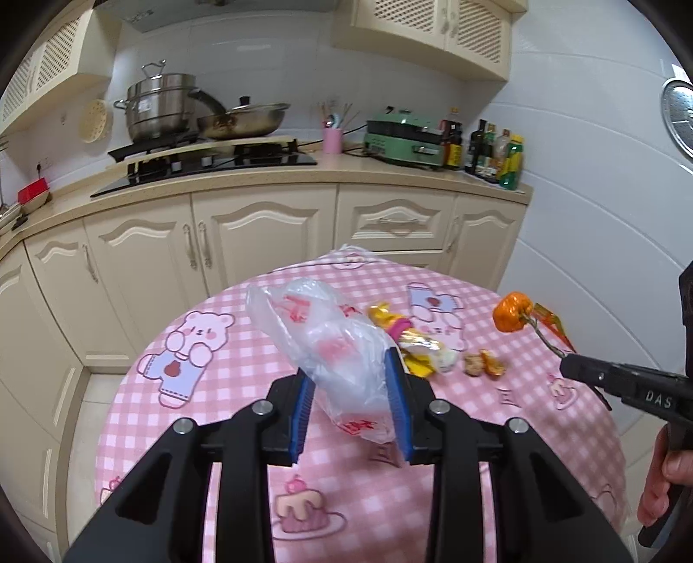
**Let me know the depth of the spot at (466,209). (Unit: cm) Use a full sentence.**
Along the camera's viewing axis, the spot at (466,209) is 85.2 centimetres out.

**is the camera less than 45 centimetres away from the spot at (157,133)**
no

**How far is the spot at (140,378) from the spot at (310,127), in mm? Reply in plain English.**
Straight-line distance, the spot at (140,378) to the spot at (310,127): 1182 millimetres.

